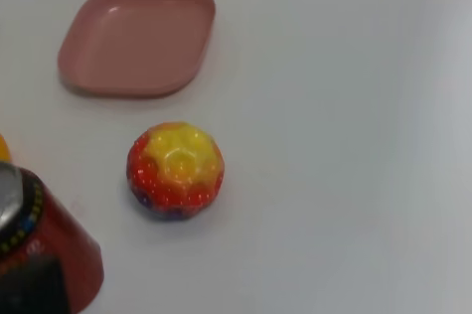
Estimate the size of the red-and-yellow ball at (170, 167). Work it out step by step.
True size ≈ 6.8 cm
Endpoints: (132, 148), (218, 191)
Size in the image = √((218 − 132)² + (191 − 148)²) = 96 px
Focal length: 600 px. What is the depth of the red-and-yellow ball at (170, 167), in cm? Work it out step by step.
Distance from the camera = focal length × true size ÷ size in the image = 600 × 6.8 ÷ 96 = 42.5 cm
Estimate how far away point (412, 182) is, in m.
0.467
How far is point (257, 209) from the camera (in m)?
0.463
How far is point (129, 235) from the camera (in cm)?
45.9
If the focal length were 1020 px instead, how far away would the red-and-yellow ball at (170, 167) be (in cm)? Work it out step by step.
Distance from the camera = focal length × true size ÷ size in the image = 1020 × 6.8 ÷ 96 = 72.2 cm
